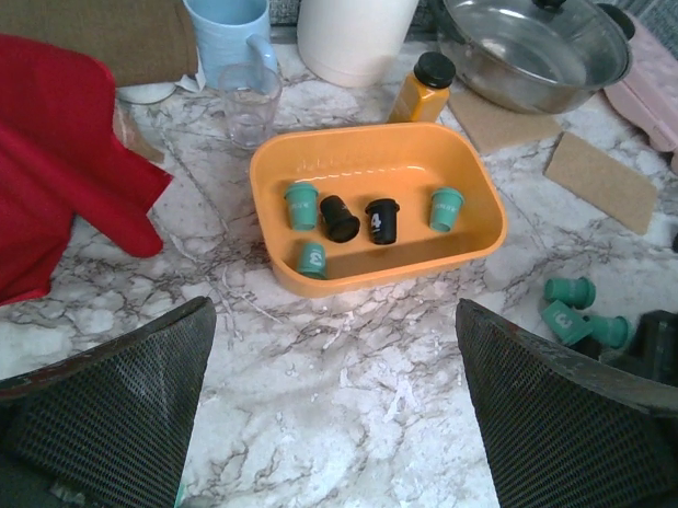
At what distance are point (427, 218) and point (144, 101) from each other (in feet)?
1.125

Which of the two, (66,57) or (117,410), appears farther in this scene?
(66,57)

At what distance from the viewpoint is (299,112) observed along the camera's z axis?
0.522 meters

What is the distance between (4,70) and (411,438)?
0.418 m

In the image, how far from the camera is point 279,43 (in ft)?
1.872

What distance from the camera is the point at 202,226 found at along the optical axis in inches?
16.84

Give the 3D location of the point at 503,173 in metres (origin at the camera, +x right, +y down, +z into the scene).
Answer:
(0.211, -0.104, 0.550)

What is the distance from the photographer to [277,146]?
1.366ft

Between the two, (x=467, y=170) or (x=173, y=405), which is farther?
(x=467, y=170)

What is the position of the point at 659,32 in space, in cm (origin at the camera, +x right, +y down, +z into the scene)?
(54.8, -37.9, 72.8)

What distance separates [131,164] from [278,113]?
178 mm

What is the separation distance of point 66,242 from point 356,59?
0.372 m

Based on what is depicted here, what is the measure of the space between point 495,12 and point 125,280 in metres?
0.644

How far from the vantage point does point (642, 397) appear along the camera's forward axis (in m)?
0.067

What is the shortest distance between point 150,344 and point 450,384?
1.177 feet

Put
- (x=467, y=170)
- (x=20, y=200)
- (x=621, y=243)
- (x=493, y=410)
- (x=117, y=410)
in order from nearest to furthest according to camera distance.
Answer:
(x=117, y=410), (x=493, y=410), (x=20, y=200), (x=467, y=170), (x=621, y=243)

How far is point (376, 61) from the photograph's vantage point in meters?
0.523

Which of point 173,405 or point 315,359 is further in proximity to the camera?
point 315,359

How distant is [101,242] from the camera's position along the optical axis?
1.306ft

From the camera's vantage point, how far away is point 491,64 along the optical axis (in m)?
0.523

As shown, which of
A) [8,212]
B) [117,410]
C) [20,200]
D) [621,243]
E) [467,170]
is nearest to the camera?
[117,410]

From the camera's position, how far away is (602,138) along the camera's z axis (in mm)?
624

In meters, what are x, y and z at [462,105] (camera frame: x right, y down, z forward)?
(0.168, -0.201, 0.581)
